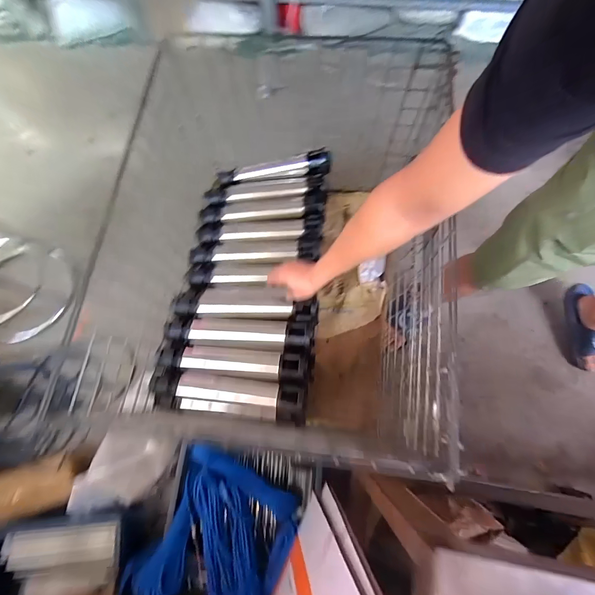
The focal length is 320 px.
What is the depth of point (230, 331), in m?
0.727
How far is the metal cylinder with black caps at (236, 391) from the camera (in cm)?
73.0
